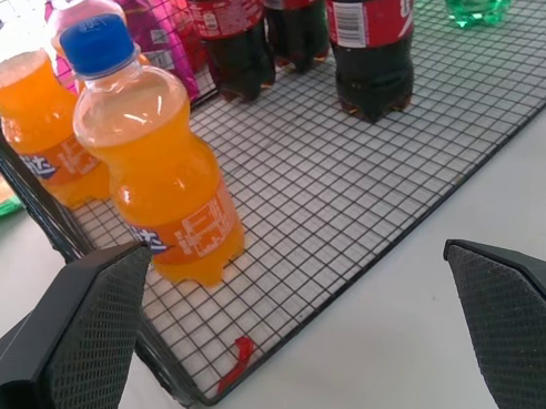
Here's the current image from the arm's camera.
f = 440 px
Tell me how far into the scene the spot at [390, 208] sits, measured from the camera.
approximately 11.2 inches
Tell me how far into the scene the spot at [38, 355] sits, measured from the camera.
approximately 2.3 inches
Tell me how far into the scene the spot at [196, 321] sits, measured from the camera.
approximately 10.1 inches
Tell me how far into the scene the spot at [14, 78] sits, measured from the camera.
approximately 11.0 inches
